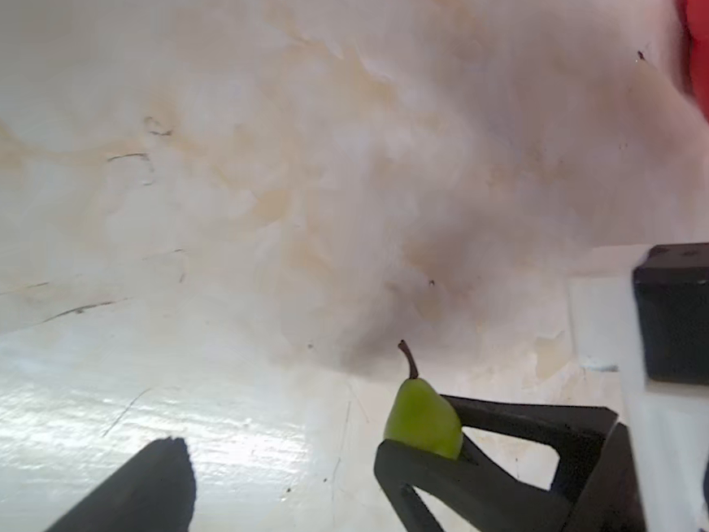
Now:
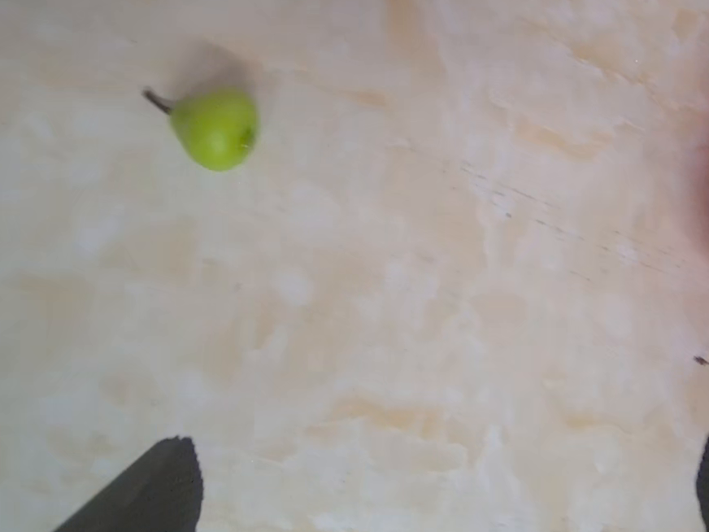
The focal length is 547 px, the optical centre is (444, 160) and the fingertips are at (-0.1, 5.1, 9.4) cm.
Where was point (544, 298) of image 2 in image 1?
out of view
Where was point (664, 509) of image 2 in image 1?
[598, 161]
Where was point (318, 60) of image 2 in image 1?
out of view
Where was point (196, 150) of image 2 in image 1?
out of view
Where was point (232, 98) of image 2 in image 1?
out of view
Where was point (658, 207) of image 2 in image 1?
out of view
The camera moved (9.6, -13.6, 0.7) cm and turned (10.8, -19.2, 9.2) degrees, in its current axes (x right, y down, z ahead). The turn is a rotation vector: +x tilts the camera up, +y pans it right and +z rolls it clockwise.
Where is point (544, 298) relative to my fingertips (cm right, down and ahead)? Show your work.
Same point in image 1: out of view, so can't triangulate
Depth ~ 27.5 cm
Right of the camera ~ 5.0 cm
Down from the camera ~ 6.5 cm
From the fingertips = (right, down, depth) - fingertips = (5.0, 6.5, 27.5) - (-0.1, 5.1, 9.4) = (5.1, 1.4, 18.1) cm
Between the fingers? no
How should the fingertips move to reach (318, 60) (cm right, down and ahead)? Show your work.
Same point in image 1: out of view, so can't triangulate
Depth ~ 24.7 cm
Right of the camera ~ -5.7 cm
Down from the camera ~ -4.2 cm
From the fingertips = (right, down, depth) - fingertips = (-5.7, -4.2, 24.7) - (-0.1, 5.1, 9.4) = (-5.6, -9.3, 15.3) cm
Between the fingers? no
